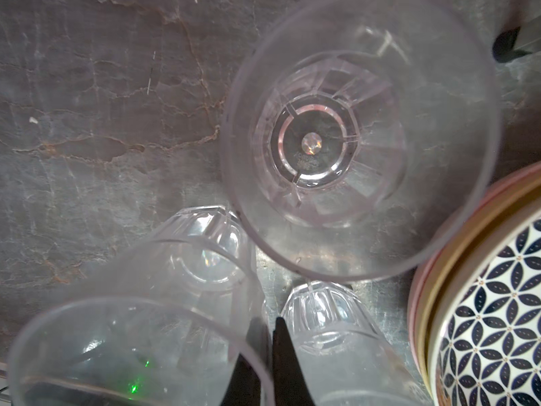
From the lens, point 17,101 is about 15.5 cm away.
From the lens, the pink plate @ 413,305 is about 15.5 cm away.
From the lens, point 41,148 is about 16.3 cm away.
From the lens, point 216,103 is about 15.2 cm away.
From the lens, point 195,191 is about 16.8 cm away.
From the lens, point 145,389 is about 15.7 cm away.
